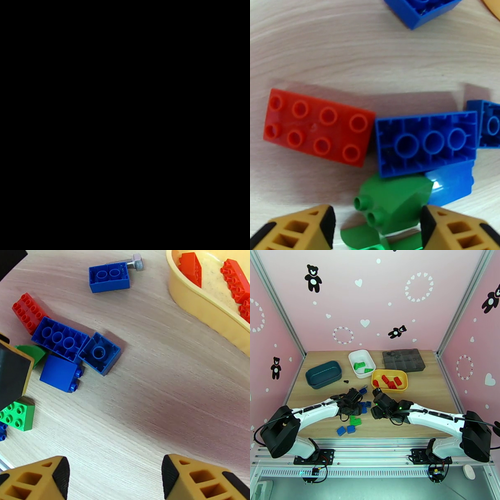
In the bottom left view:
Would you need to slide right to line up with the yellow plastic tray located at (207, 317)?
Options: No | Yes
Yes
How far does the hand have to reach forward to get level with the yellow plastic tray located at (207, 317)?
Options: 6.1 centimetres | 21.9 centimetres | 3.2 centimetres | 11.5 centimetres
11.5 centimetres
